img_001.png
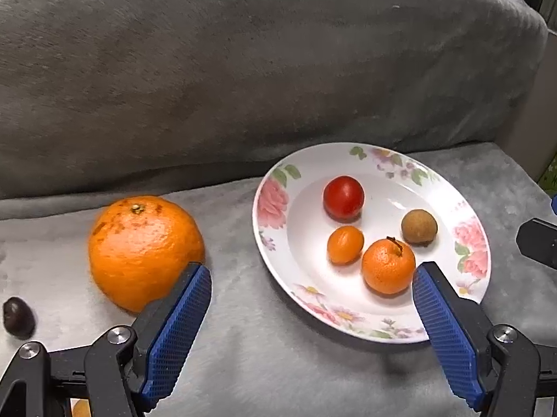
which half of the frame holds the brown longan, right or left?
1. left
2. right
2.
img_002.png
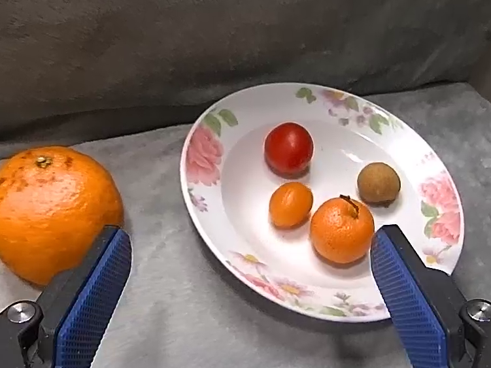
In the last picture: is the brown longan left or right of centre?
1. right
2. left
1.
